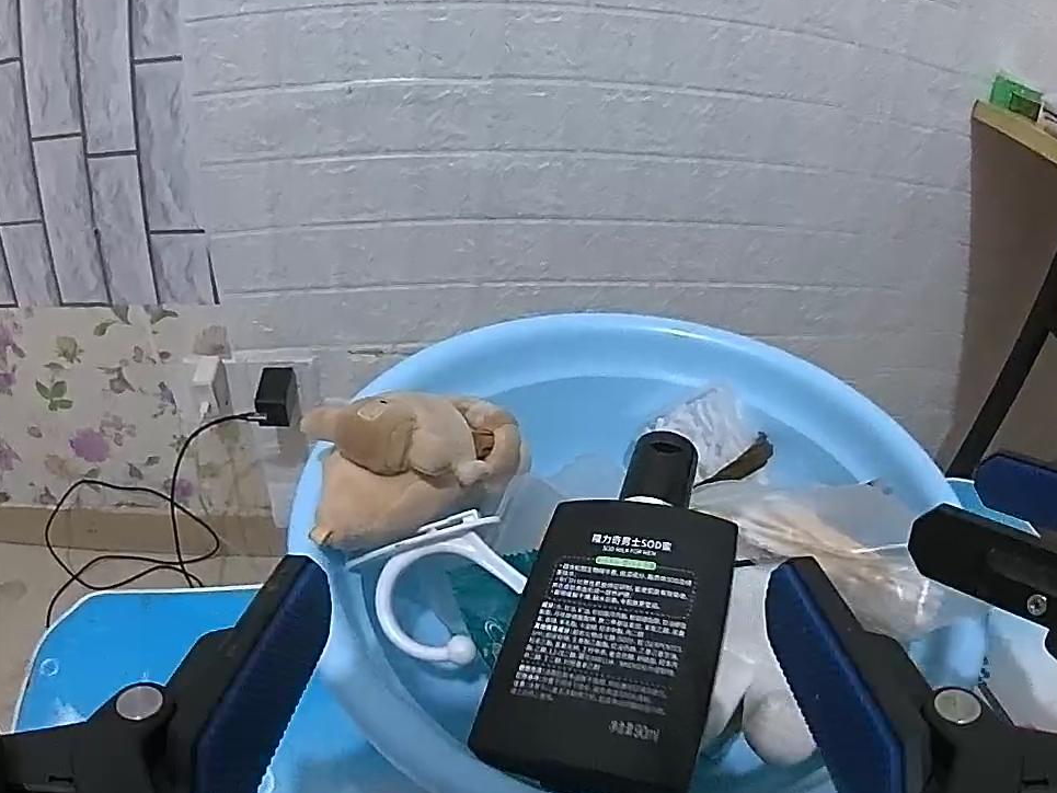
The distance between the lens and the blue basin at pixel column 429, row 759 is 14.8 centimeters.
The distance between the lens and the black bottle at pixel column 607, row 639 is 17.3 centimeters.
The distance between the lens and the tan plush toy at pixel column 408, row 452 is 20.7 centimeters.
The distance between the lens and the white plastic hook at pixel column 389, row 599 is 21.2 centimeters.
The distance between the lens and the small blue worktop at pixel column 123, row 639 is 25.6 centimeters.
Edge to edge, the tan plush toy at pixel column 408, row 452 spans 4.4 centimeters.
